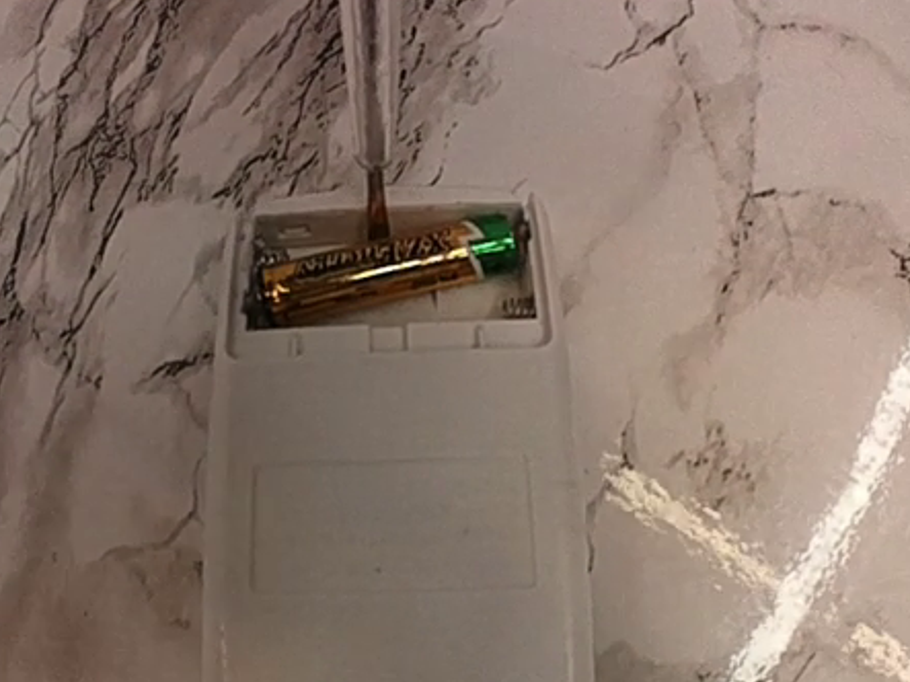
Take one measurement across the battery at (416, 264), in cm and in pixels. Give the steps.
Real span ~ 4.5 cm
Edges: (252, 295), (523, 245)
Span in the image = sqrt((523 - 252)**2 + (295 - 245)**2) = 276 px
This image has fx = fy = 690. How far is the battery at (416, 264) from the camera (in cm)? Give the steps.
Distance = focal length * real span / span in the image = 690 * 4.5 / 276 = 11.2 cm
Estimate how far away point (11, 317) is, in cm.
15.0
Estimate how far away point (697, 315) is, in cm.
11.6
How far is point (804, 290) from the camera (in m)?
0.111
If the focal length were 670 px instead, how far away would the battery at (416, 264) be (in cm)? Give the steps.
Distance = focal length * real span / span in the image = 670 * 4.5 / 276 = 10.9 cm
